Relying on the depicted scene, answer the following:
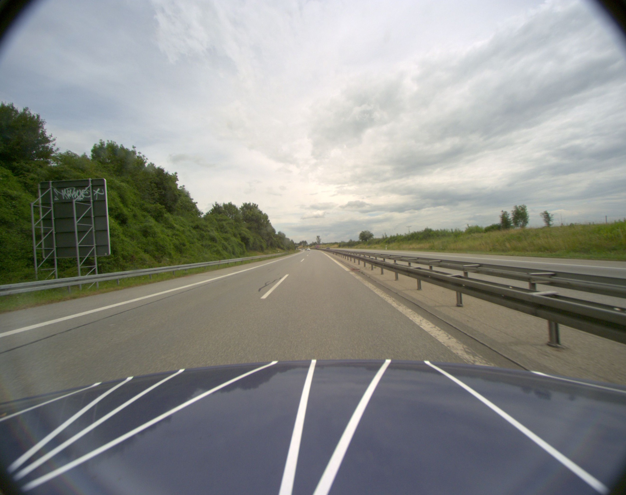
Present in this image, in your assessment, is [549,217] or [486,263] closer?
[486,263]

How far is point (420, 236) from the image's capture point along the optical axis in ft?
152

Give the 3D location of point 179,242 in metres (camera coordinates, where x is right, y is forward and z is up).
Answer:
(-13.61, 22.27, 0.77)

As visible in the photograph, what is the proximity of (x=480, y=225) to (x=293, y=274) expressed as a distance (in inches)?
1317

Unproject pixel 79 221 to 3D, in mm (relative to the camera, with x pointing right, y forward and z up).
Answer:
(-10994, 10303, 1337)

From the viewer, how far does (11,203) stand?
10.9 meters

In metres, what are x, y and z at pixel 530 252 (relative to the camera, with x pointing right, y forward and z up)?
(17.17, 17.47, -0.23)

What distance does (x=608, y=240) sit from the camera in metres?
16.2

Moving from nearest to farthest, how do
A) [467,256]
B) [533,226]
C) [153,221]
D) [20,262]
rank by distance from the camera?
[20,262], [467,256], [153,221], [533,226]

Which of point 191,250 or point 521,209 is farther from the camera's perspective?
point 521,209

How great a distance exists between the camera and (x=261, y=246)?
54519 mm

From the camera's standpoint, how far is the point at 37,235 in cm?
1115

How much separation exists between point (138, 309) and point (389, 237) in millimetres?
64130

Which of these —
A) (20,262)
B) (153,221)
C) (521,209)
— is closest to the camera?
(20,262)

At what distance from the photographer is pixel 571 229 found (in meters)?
19.8

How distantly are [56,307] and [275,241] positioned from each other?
6554 cm

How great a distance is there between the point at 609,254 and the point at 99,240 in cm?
3120

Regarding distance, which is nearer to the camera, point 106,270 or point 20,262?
point 20,262

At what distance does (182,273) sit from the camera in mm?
17827

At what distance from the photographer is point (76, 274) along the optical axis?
39.0ft

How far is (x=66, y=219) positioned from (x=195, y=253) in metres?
12.6

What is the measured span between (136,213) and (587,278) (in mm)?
28586

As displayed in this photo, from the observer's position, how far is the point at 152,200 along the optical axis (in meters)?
25.2
